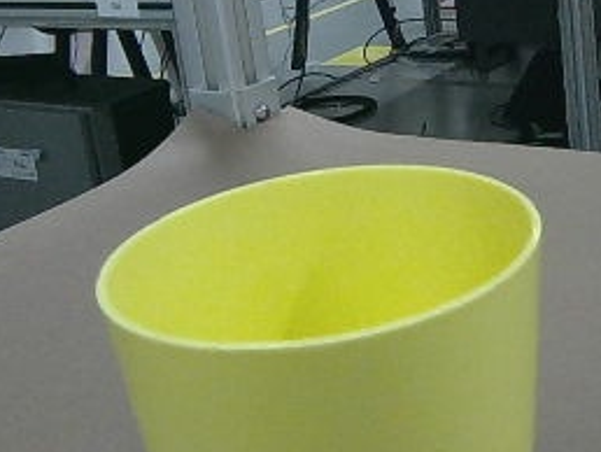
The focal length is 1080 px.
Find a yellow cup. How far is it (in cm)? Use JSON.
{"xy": [331, 406], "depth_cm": 17.1}
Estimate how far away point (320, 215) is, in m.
0.236
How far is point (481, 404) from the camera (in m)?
0.183
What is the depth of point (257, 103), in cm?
54.6
